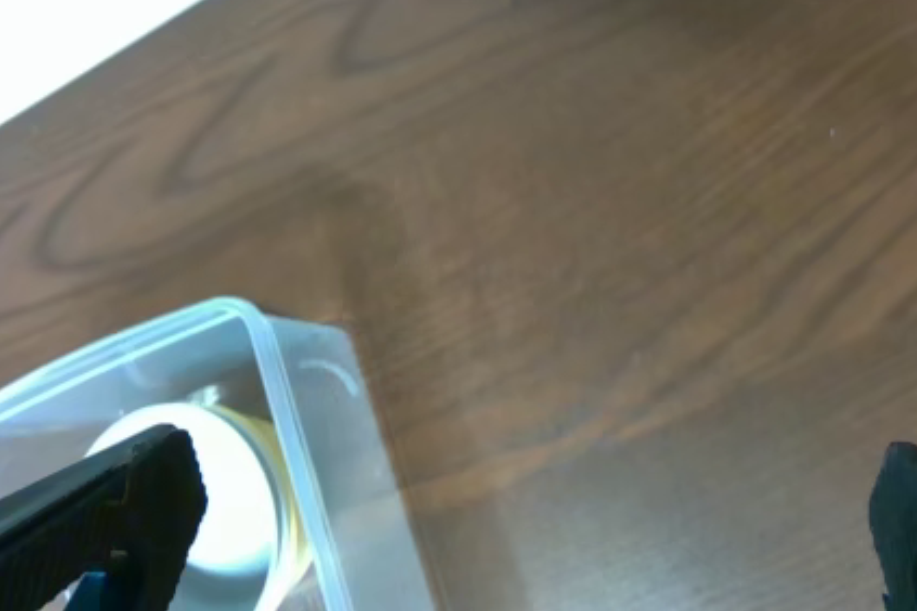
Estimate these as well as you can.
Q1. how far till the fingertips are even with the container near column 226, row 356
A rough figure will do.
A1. approx. 9in

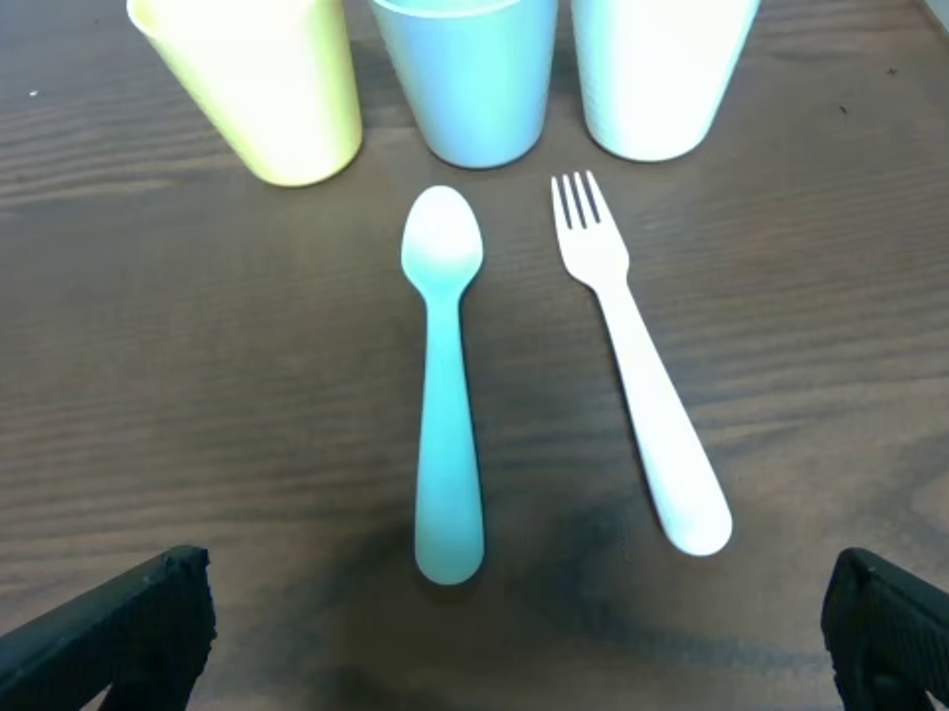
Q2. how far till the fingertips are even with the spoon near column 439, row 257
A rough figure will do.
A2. approx. 7in

